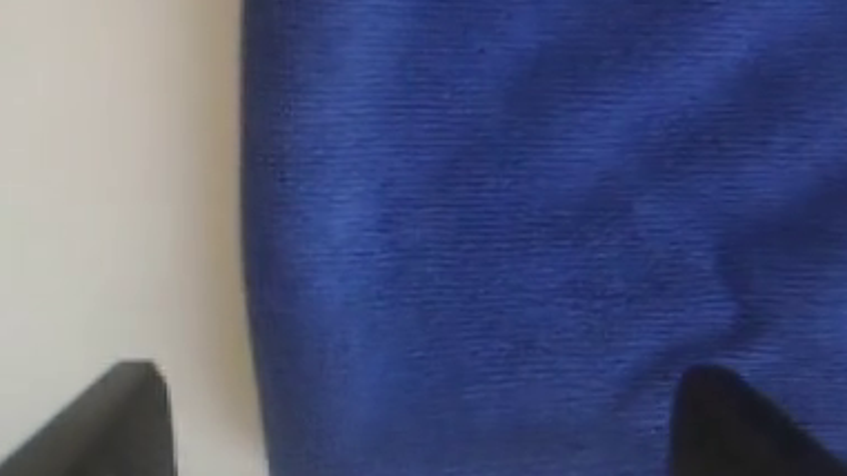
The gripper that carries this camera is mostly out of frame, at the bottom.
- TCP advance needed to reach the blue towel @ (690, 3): 0.079 m
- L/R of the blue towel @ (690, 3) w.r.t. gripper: right
